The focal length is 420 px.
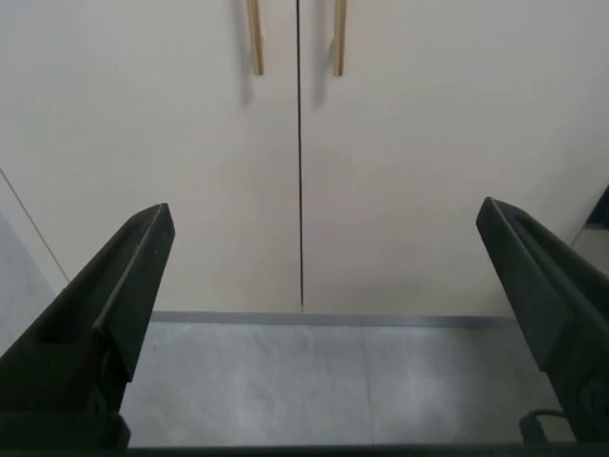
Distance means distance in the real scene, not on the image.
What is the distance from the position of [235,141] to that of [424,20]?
233mm

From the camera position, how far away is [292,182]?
524 millimetres

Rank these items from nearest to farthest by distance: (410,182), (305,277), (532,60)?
(532,60)
(410,182)
(305,277)

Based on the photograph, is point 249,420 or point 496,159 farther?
point 249,420

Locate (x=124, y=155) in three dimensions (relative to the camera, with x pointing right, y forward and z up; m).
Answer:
(-0.217, 0.494, 0.088)

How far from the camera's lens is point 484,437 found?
69.5 cm

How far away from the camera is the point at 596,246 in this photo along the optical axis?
0.599 metres

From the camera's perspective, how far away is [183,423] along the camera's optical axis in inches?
27.97

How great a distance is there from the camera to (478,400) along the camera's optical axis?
0.736 meters

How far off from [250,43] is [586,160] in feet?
1.357

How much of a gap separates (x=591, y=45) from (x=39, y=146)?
604mm

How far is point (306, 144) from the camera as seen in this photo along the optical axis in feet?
1.590

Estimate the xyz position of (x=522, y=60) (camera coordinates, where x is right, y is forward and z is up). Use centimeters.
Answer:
(21.6, 41.3, 16.7)

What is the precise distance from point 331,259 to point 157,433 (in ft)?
1.402

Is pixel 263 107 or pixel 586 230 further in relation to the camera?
pixel 586 230

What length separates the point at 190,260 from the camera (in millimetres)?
631

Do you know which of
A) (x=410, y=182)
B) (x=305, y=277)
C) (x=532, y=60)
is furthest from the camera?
(x=305, y=277)

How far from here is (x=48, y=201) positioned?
21.51 inches

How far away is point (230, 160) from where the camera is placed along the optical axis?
0.501 metres

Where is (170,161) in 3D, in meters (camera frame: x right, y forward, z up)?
(-0.163, 0.502, 0.082)

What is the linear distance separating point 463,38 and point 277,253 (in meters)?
0.367

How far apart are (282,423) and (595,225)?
1.881ft
